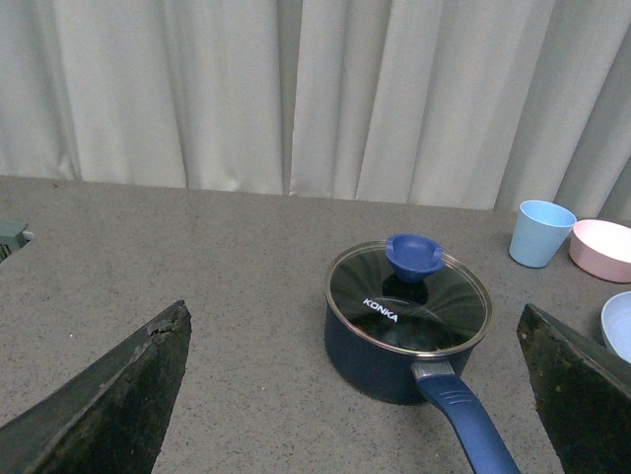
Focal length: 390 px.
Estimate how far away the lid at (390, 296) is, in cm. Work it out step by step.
Actual size ≈ 16.0 cm
Edges: (327, 283), (490, 317)
Apparent size = √((490 − 327)² + (317 − 283)²) = 167 px
Distance from the camera = focal length × actual size ÷ apparent size = 390 × 16.0 ÷ 167 = 37.4 cm
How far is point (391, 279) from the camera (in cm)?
41.0
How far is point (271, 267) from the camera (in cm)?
55.7
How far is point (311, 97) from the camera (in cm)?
62.2
